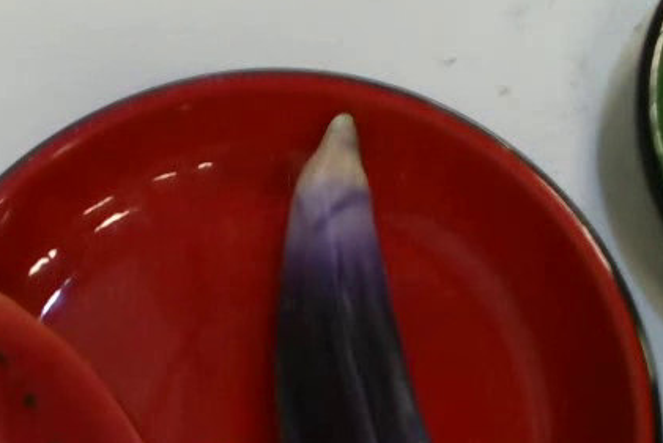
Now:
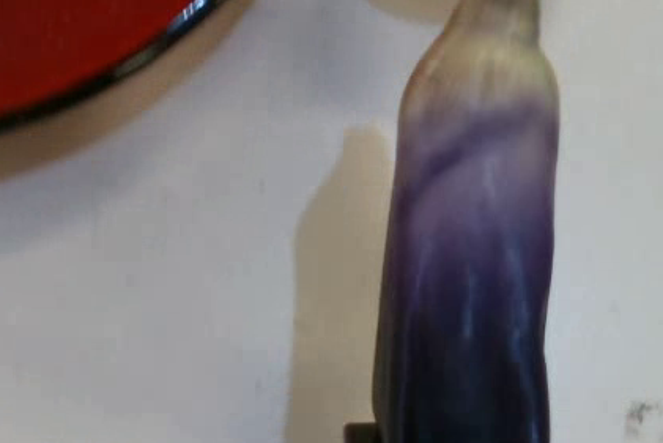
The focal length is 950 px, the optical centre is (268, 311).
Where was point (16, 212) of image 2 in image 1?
out of view
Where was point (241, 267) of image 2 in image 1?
out of view
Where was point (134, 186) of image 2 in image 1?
out of view
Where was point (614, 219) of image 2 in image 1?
out of view
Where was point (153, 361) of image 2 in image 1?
out of view
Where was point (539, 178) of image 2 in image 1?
moved
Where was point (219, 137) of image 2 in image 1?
out of view
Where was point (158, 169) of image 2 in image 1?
out of view
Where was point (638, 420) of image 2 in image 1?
out of view
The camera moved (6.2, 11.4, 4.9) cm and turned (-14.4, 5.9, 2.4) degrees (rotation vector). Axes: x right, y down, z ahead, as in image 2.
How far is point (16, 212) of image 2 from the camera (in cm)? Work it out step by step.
Match in image 1: out of view, so can't triangulate
Estimated depth ~ 26.2 cm
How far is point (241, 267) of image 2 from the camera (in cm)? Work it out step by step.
Match in image 1: out of view, so can't triangulate
Estimated depth ~ 25.9 cm
